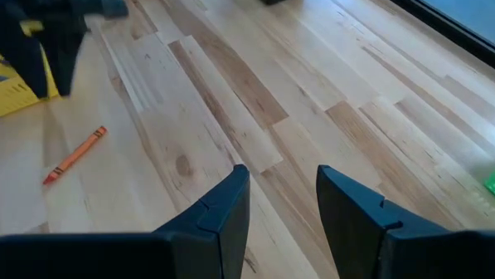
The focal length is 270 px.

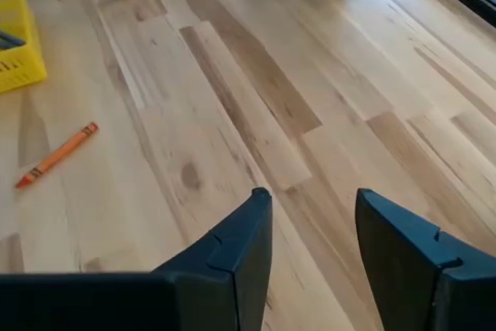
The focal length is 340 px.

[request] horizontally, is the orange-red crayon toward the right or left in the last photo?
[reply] left
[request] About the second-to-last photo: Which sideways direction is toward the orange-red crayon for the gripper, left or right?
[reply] left
